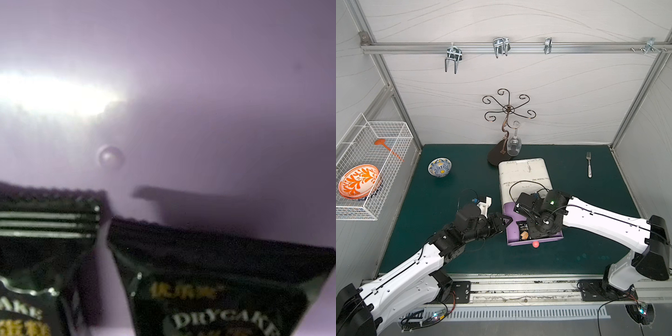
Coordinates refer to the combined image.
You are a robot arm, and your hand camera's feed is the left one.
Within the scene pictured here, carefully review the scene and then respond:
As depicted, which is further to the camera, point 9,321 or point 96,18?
point 9,321

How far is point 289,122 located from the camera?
7.8cm

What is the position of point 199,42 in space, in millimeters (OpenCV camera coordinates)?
(7, -25, 70)

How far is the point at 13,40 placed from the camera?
7.1 centimetres

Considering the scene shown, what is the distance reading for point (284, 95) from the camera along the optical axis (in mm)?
75

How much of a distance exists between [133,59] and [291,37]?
0.114 ft

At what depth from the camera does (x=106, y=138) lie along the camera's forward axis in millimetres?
80

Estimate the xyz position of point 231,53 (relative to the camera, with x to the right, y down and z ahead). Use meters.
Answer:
(0.014, -0.023, 0.071)

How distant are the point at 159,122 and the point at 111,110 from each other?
0.012 m

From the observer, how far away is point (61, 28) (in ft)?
0.229

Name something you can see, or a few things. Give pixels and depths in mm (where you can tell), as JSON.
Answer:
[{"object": "open purple drawer", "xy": [222, 39], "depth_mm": 70}, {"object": "black cookie packet", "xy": [215, 332]}]

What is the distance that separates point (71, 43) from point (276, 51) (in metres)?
0.045

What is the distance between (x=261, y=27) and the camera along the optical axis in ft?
0.226

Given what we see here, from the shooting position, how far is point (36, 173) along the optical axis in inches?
3.31

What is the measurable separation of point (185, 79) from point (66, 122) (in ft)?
0.098

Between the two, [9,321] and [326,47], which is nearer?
[326,47]

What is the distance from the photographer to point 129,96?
0.075 m
